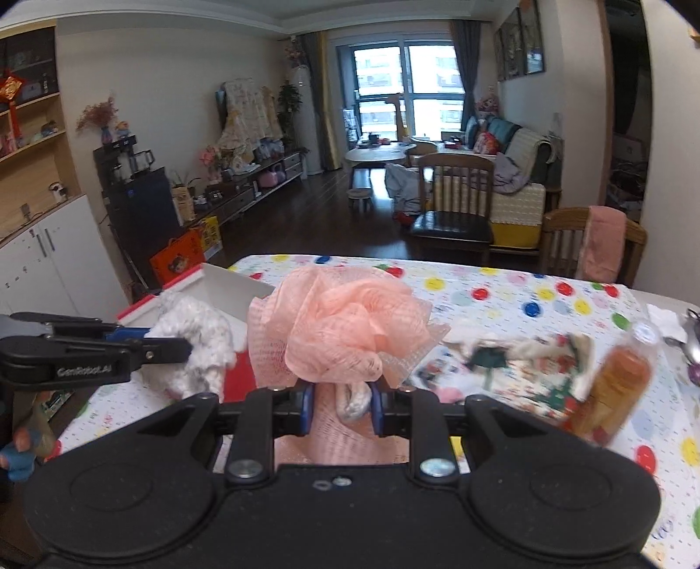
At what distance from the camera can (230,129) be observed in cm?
306.3

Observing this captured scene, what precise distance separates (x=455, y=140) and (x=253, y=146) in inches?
101.84

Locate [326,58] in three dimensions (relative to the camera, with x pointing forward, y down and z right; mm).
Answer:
(3805, -3498, -246)

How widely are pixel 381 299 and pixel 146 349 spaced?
157 mm

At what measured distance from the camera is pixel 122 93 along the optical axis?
1.783 meters

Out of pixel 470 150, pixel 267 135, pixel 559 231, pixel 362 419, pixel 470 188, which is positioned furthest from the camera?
pixel 267 135

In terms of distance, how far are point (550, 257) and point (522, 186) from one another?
897mm

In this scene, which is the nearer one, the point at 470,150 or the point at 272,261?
the point at 272,261

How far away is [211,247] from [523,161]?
8.149 feet

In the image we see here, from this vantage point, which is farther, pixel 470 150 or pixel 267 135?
pixel 267 135

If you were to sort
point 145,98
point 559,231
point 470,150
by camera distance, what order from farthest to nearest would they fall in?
point 470,150
point 145,98
point 559,231

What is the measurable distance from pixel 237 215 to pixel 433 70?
341.1 centimetres

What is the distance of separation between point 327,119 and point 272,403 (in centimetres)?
497.3

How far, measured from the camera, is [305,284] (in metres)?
0.130

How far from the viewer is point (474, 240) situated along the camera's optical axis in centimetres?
146.7

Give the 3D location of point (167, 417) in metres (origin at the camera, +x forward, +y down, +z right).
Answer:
(0.072, 0.030, -0.046)

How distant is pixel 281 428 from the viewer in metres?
0.087

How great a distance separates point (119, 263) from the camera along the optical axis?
2.128m

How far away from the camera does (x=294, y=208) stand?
11.289 ft

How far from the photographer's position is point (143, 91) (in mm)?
1984

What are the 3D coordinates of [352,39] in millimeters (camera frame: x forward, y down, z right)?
(3614, -3763, 128)

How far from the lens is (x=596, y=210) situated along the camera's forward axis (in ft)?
2.683

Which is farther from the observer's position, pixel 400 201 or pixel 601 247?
pixel 400 201
